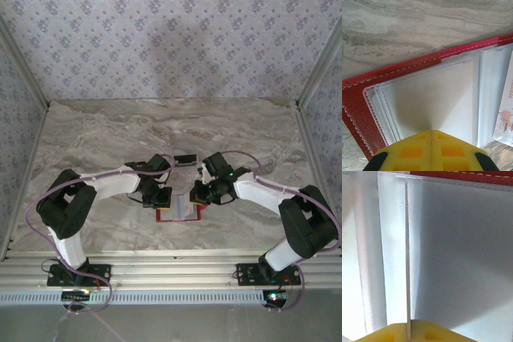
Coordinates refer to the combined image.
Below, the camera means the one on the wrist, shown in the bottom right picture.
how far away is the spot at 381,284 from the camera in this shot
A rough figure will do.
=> Approximately 0.15 m
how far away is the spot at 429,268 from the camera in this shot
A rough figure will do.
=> Approximately 0.14 m
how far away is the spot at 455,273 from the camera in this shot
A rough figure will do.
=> Approximately 0.13 m
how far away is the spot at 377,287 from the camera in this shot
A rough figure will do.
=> Approximately 0.15 m
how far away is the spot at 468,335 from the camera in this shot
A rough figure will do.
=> Approximately 0.14 m
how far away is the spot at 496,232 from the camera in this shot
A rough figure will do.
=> Approximately 0.12 m
